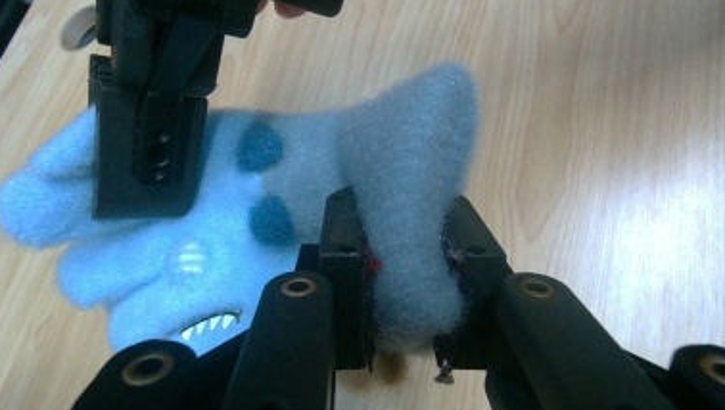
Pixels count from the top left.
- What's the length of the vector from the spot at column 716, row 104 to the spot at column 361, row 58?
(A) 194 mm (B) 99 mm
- A
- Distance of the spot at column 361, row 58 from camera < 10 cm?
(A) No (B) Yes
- A
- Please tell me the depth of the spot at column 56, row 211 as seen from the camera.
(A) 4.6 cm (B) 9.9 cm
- B
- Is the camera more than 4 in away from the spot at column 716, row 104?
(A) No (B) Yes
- B
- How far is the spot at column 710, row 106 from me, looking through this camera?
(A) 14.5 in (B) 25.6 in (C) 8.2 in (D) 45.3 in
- C
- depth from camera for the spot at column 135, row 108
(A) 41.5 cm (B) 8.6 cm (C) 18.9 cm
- B
